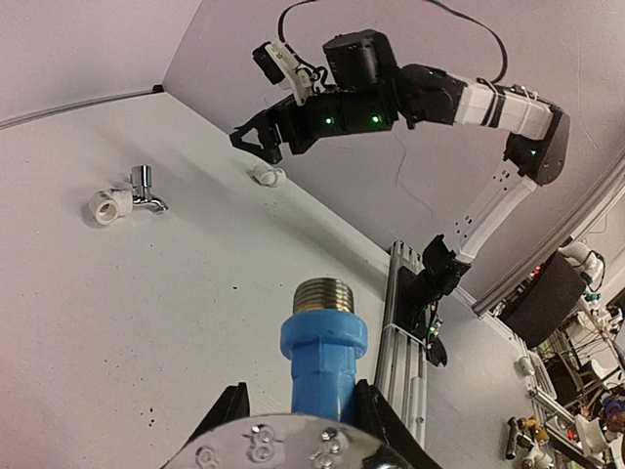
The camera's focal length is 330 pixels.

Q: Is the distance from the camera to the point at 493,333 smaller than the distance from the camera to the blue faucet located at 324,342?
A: Nope.
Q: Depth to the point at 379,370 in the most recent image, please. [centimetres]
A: 47.5
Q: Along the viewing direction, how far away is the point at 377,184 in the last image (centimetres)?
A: 75.3
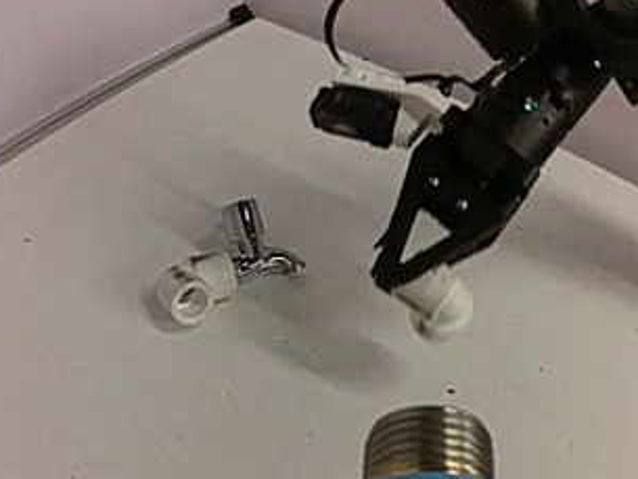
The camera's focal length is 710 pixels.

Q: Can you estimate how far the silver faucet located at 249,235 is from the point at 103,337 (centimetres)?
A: 13.5
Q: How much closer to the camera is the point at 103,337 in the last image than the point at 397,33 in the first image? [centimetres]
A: 9.8
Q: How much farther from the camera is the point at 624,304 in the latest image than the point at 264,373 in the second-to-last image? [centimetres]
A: 23.0
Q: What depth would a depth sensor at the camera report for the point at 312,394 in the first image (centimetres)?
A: 8.2
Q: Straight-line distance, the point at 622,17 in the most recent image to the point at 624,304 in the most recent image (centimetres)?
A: 30.4
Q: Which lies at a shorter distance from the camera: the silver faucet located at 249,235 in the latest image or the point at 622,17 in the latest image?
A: point at 622,17 in the latest image
